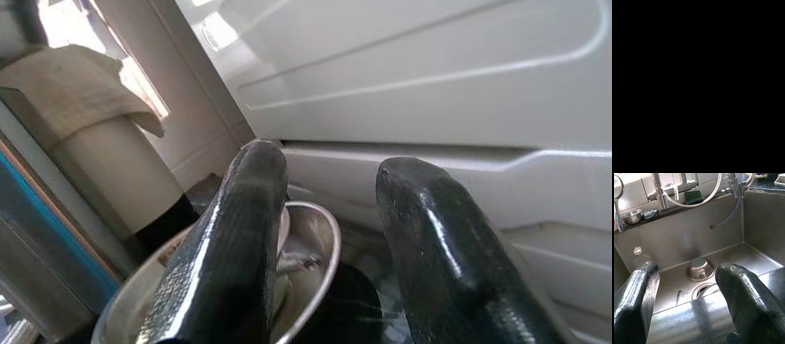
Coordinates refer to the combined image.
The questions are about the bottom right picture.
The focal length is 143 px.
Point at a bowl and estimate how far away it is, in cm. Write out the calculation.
Location: (699, 268)
Endpoints: (686, 269), (713, 269)
Apparent size = 713 - 686 = 27 px
Real size ≈ 10.9 cm
Distance = focal length * real size / apparent size = 143 * 10.9 / 27 = 57.7 cm
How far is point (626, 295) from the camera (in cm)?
6.1
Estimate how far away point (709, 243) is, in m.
0.616
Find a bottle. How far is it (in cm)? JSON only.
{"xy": [640, 256], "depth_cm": 50.3}
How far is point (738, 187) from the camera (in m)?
0.409
